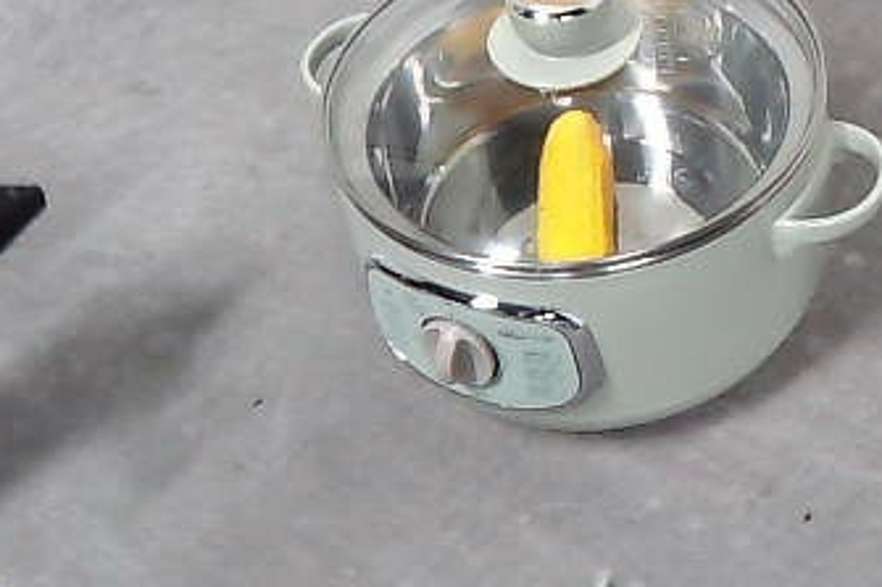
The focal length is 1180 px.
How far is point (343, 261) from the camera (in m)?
0.692
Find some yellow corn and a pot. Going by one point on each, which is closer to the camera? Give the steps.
Yellow corn: pixel (575, 188), depth ≈ 59.9 cm
Pot: pixel (609, 306), depth ≈ 50.6 cm
Compare the depths: 50.6 < 59.9
Closer to the camera: pot
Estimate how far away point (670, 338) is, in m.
0.529
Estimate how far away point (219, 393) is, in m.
0.644
